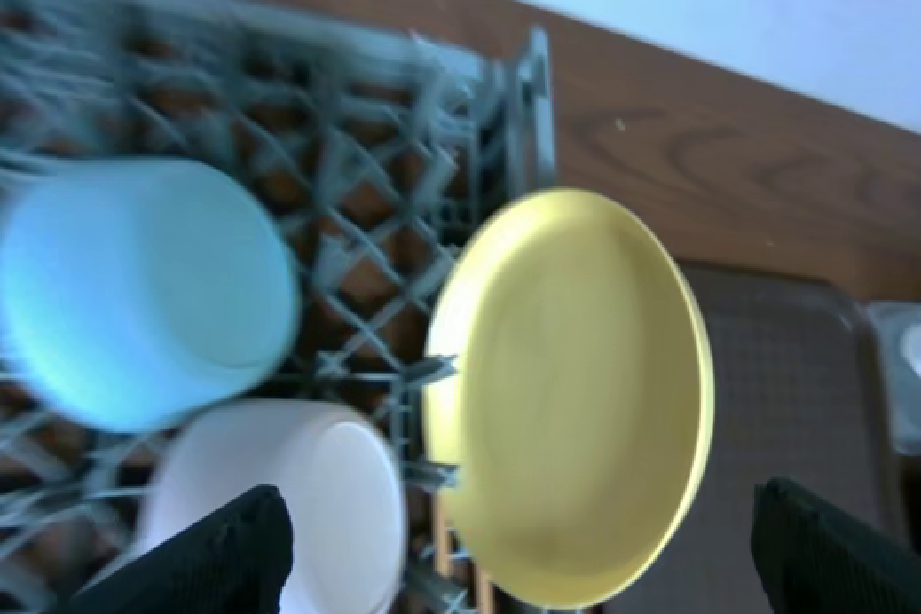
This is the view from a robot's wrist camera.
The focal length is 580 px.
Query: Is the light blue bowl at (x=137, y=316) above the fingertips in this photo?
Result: Yes
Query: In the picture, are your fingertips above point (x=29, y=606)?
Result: Yes
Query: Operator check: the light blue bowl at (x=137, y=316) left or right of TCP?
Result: Left
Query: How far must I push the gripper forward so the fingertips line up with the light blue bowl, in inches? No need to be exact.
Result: 4 inches
